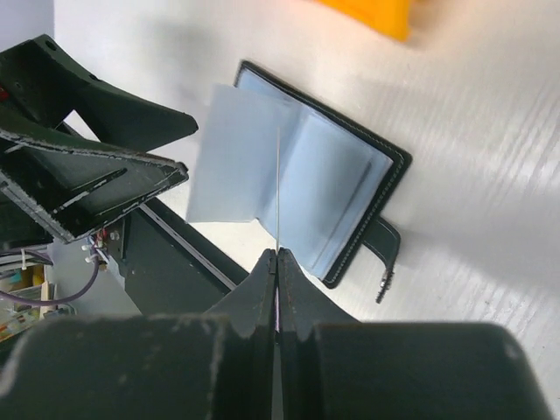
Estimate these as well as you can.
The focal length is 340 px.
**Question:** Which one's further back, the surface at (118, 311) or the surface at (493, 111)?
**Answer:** The surface at (118, 311) sits farther back.

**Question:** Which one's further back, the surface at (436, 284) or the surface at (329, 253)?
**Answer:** The surface at (329, 253) sits farther back.

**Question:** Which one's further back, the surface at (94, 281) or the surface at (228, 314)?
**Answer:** The surface at (94, 281) sits farther back.

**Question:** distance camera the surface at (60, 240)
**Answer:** Approximately 20.3 centimeters.

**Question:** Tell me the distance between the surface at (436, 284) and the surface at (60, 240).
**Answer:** approx 21.9 centimeters

